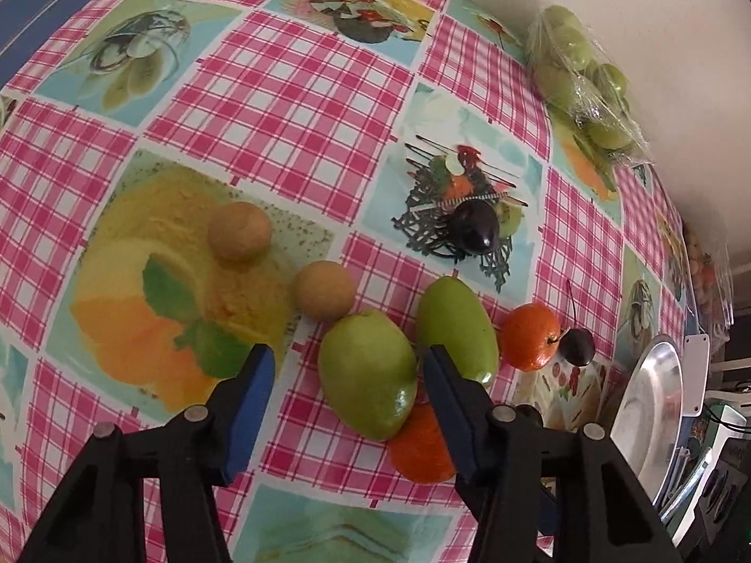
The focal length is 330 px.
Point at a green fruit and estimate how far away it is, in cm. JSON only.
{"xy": [367, 359], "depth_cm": 11.4}
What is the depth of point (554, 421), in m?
0.17
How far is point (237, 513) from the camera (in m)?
0.12
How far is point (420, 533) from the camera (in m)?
0.13
